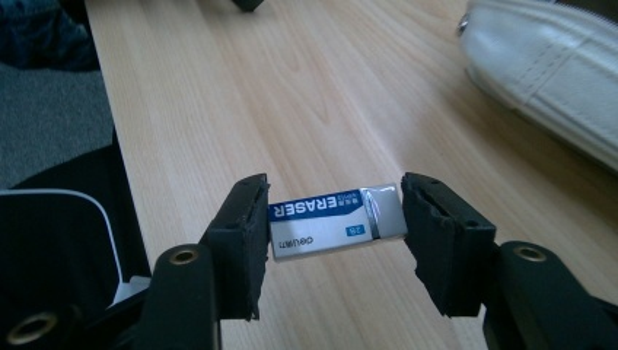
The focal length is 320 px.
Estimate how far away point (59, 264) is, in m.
0.247
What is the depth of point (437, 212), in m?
0.077
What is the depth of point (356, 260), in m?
0.165
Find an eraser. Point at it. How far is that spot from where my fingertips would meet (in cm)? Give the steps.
Where the fingertips would meet: at (333, 193), depth ≈ 11.2 cm
Eraser: at (335, 219), depth ≈ 8.7 cm
Forward = object depth − fingertip depth = 8.7 − 11.2 = -2.5 cm
Right of the fingertips ≈ -0.1 cm
Down from the fingertips ≈ 0.6 cm
Total distance = √(forward² + right² + down²) = √((-2.5)² + (-0.1)² + 0.6²) = 2.6 cm
